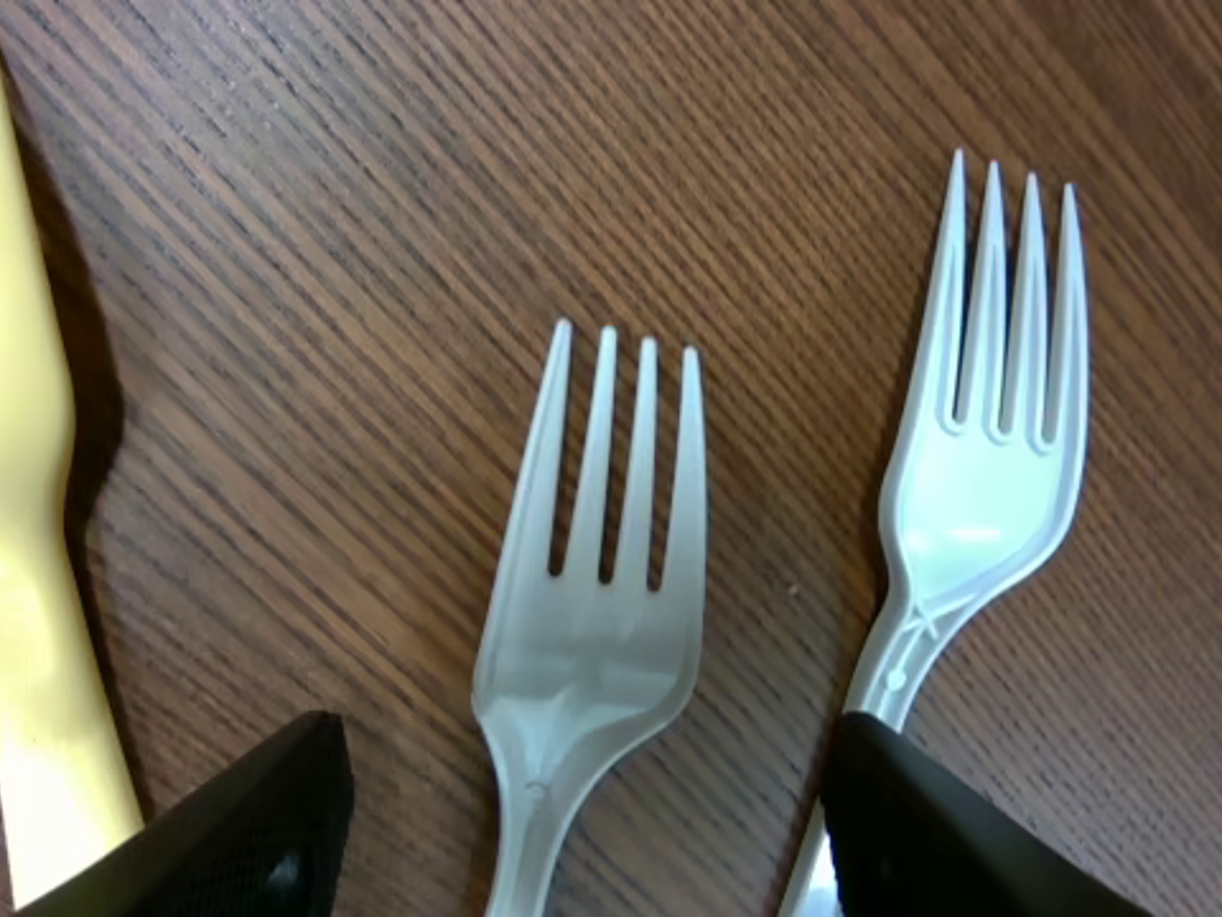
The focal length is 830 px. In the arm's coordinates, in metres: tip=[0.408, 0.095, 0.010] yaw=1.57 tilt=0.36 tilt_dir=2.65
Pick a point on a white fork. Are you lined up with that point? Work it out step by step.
White fork: at (981, 492)
Where the gripper would land: (571, 707)
Offset right in the picture ≈ 0.056 m
Offset up in the picture ≈ 0.027 m
Picture right, in the arm's axes = (cos(yaw), sin(yaw)) = (cos(1.57), sin(1.57)) = (0.001, 1.000)
Picture up, in the arm's axes = (-sin(yaw), cos(yaw)) = (-1.000, 0.001)
Move = offset right · picture right + offset up · picture up = 0.056 · (0.001, 1.000) + 0.027 · (-1.000, 0.001) = (-0.027, 0.056) m
New position = tip + move = (0.408, 0.095) + (-0.027, 0.056) = (0.381, 0.151) m
Distance to move = √((-0.027)² + 0.056²) = 0.062 m
Lined up (within 0.02 m)? 0.062 ≥ 0.02, so no
